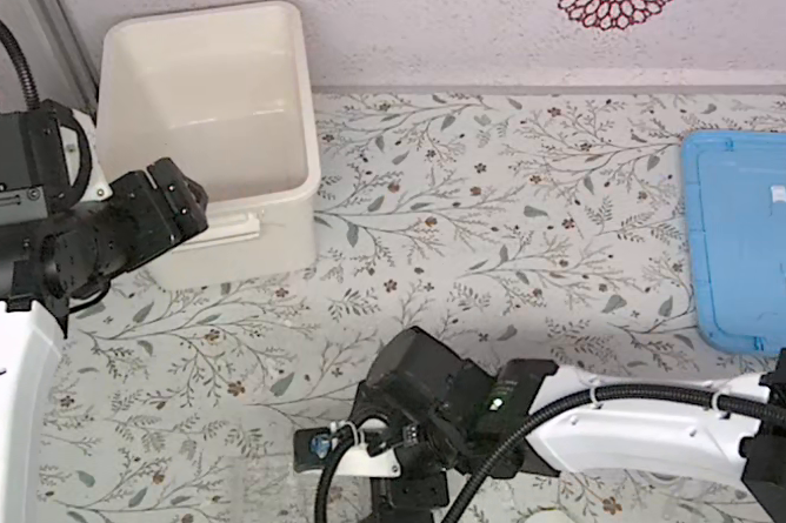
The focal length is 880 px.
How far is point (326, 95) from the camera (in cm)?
124.8
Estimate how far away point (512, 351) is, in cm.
97.4
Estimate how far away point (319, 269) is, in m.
1.06
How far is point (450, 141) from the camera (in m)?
1.18
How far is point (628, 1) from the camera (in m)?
1.18
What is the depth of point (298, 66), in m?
1.03
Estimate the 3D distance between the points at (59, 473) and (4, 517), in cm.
53.1
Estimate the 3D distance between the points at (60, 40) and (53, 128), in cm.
64.6
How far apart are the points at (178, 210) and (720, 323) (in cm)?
61.9
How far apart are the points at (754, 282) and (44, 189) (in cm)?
78.4
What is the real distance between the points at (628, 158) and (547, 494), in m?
0.47
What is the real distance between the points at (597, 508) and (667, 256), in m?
0.33
